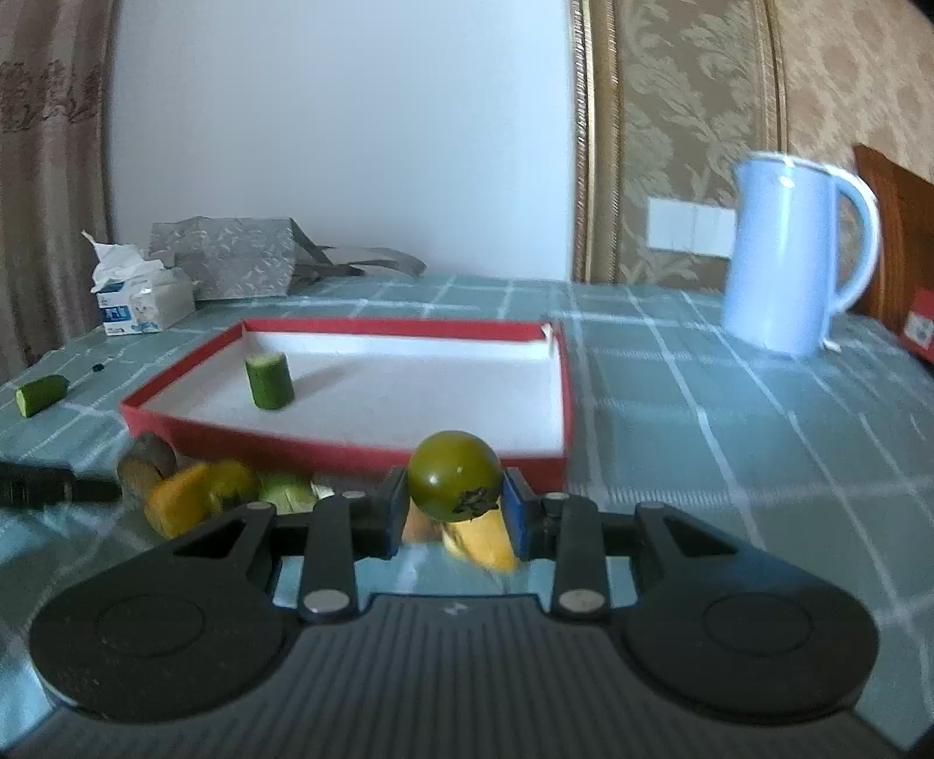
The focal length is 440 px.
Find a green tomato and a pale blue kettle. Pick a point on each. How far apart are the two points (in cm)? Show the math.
Green tomato: at (455, 473), depth ≈ 12.9 cm
Pale blue kettle: at (783, 296), depth ≈ 38.9 cm
Gap across the image ≈ 39.2 cm
Depth gap = 38.9 - 12.9 = 26.0 cm
Straight-line distance = √(gap across the image² + depth gap²) = √(39.2² + 26.0²) = 47.0 cm
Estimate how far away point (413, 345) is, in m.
0.396
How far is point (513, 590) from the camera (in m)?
0.173
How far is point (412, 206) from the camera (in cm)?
81.1
